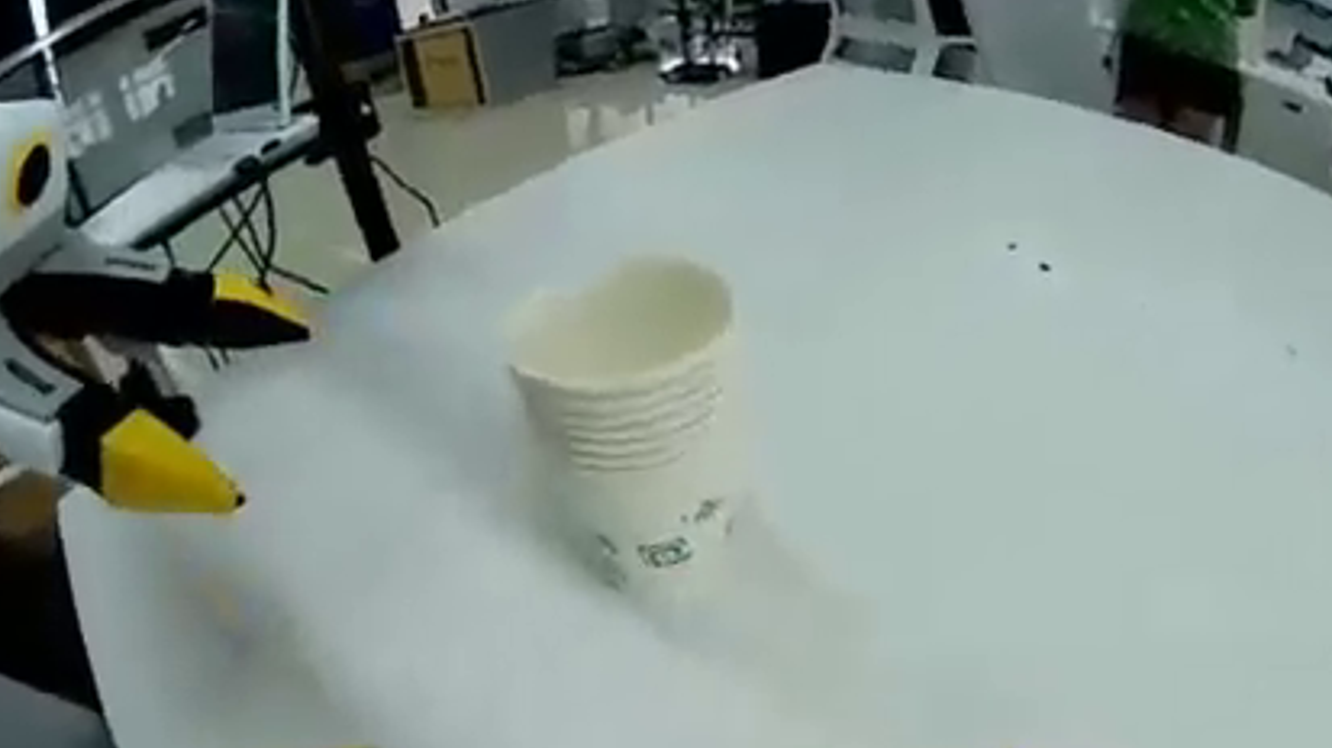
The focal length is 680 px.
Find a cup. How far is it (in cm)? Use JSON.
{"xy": [607, 391], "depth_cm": 18.4}
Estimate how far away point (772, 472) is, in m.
0.31
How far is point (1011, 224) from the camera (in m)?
0.49
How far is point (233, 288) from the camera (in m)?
0.23
